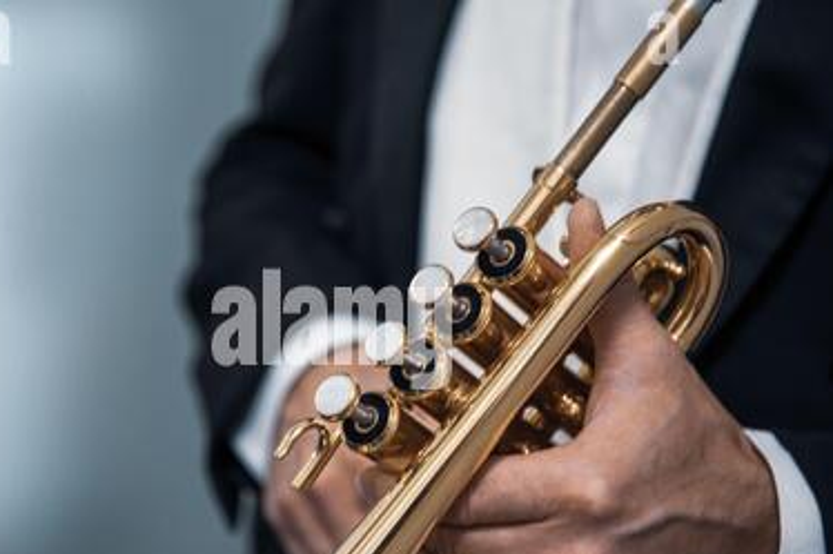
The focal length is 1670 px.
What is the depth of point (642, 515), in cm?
53.5
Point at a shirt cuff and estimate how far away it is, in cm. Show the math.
Pixel: (283, 381)
Opposite edges: (239, 457), (337, 314)
Size in pixels = √((337 - 239)² + (457 - 314)²) = 173 px
Physical size ≈ 7.5 cm
Depth = focal length · physical size / size in pixels = 1670 · 7.5 / 173 = 72.4 cm
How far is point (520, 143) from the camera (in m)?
0.701
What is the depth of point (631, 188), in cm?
65.9
